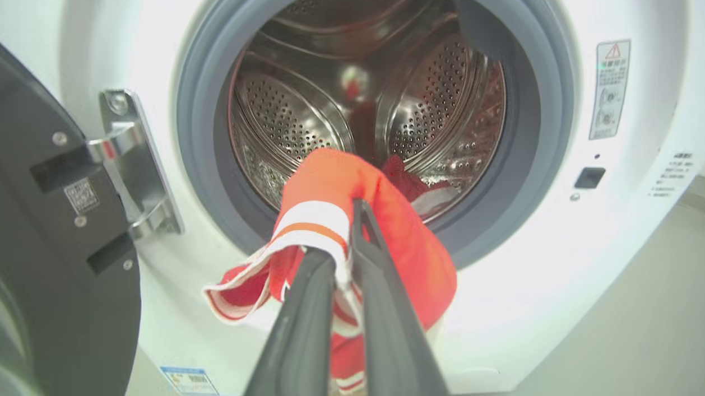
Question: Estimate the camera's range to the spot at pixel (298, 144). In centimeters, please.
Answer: Somewhere near 65.1 cm.

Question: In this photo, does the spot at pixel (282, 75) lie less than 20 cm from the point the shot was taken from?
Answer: no

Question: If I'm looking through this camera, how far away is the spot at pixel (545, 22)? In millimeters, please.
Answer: It's about 181 mm away.

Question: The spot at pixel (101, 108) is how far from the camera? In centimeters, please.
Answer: Roughly 20.4 cm from the viewpoint.

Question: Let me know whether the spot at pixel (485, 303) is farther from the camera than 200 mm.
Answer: yes

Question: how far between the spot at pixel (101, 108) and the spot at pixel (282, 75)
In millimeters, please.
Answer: Close to 395 mm.

